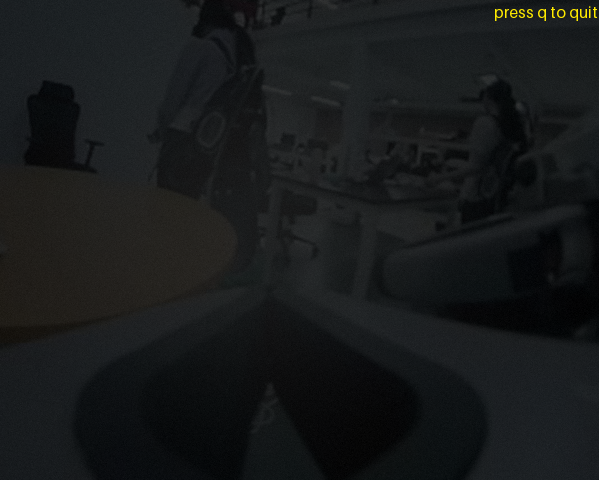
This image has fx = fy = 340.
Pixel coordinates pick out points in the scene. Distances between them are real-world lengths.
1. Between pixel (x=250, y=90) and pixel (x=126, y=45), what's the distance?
7.3 ft
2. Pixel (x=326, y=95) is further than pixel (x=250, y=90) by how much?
14.3 ft
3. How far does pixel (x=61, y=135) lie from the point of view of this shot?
7.3 ft
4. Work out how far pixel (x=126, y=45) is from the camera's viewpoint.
8.2 ft
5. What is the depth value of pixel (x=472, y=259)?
0.5 ft
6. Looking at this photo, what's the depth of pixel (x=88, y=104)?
8.0 ft
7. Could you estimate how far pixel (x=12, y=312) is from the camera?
1.0 ft
